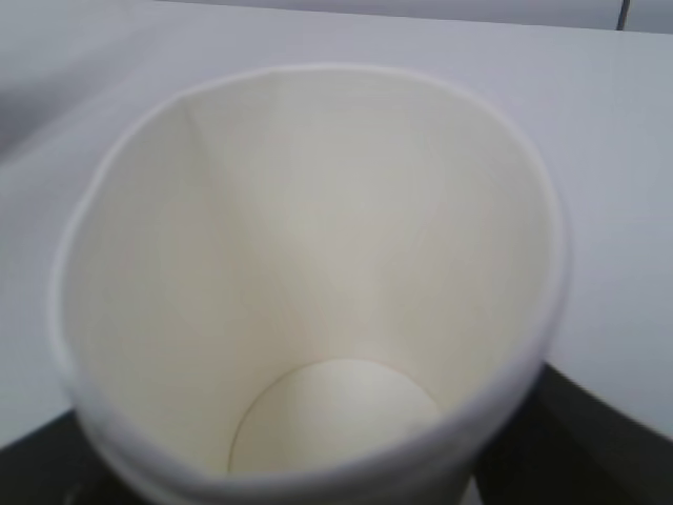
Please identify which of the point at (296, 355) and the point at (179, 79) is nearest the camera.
the point at (296, 355)
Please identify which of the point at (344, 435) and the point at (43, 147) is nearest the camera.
the point at (344, 435)
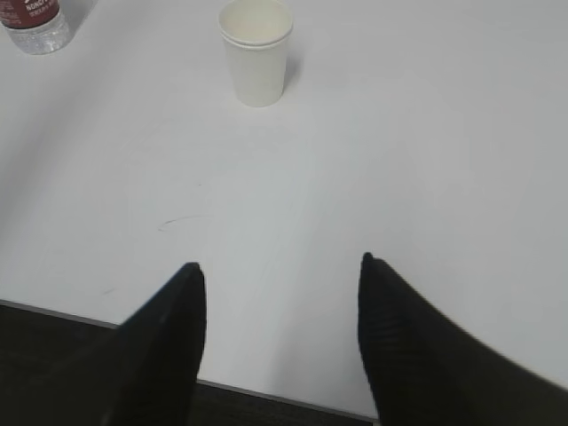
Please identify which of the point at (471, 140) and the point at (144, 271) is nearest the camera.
the point at (144, 271)
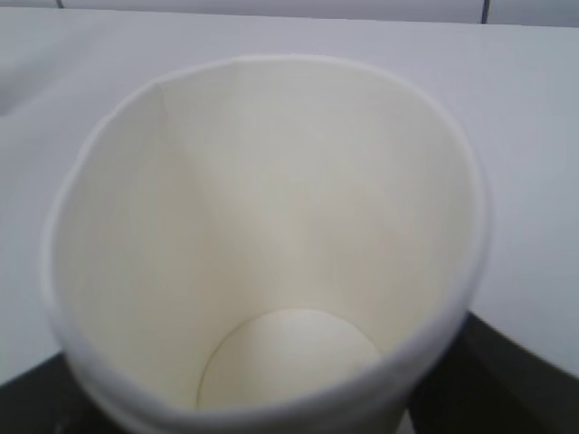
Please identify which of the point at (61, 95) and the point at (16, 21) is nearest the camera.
the point at (61, 95)
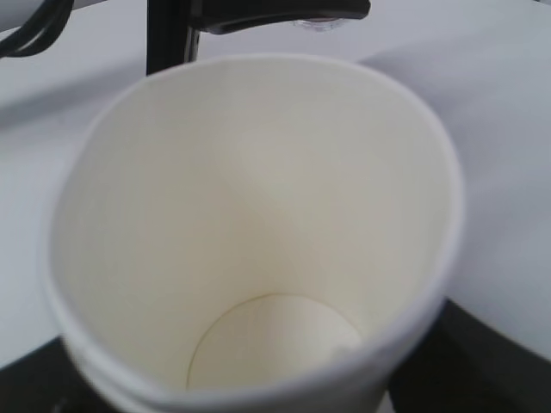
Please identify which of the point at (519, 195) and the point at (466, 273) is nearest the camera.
the point at (466, 273)
